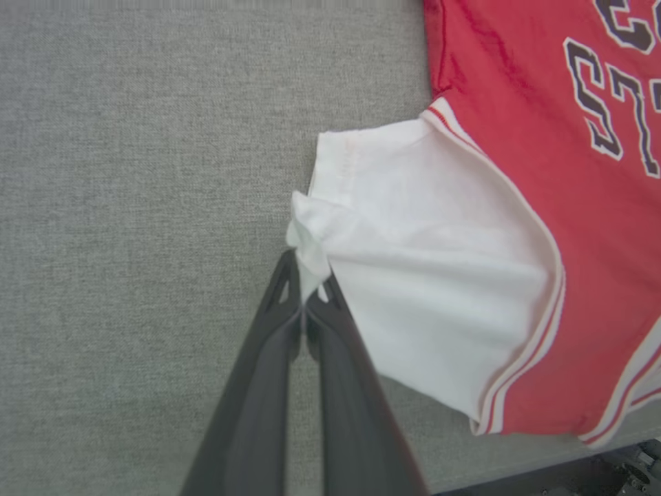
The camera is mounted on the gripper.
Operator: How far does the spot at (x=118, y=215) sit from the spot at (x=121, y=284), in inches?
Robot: around 1.1 in
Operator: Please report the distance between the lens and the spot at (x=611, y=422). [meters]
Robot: around 0.172 m
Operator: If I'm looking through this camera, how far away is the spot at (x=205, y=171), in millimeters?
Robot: around 130 mm
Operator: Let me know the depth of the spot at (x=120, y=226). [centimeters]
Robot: around 12.0 cm
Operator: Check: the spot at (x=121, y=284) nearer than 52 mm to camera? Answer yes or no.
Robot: no
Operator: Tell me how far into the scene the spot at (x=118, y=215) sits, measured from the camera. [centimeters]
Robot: around 12.0 cm
